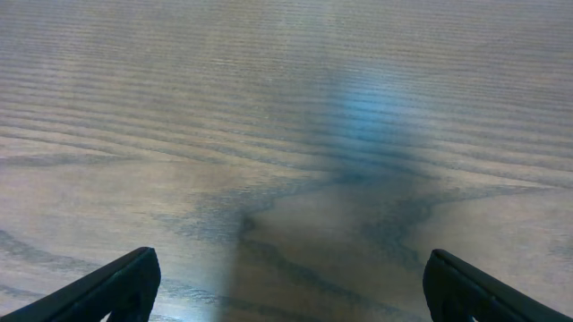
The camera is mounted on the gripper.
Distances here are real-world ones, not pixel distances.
Prompt: how far the point at column 419, row 28 from the point at column 208, row 283
No need to be exact.
Response: The point at column 419, row 28 and the point at column 208, row 283 are 23 centimeters apart.

Prompt: Can you tell if the point at column 103, row 120 is closer to the camera than the point at column 35, row 271?
Response: Nope

Prompt: From the camera, how far is the point at column 100, row 157? No need to be exact.
Response: The depth of the point at column 100, row 157 is 19 centimeters.

Prompt: Any idea how far the point at column 32, row 266 is from the point at column 100, row 157? No need to be exact.
Response: The straight-line distance between the point at column 32, row 266 and the point at column 100, row 157 is 7 centimeters.

Prompt: The point at column 419, row 28 and the point at column 269, row 288: which one is nearer to the camera?
Response: Looking at the point at column 419, row 28 and the point at column 269, row 288, the camera sits closer to the point at column 269, row 288.

Prompt: Along the viewing direction, how far away is the point at column 32, row 266? No need to be exact.
Response: The point at column 32, row 266 sits 16 centimeters from the camera.

Prompt: From this vantage point, how far off is the point at column 208, row 283? No need to be exact.
Response: In this image, the depth of the point at column 208, row 283 is roughly 16 centimeters.

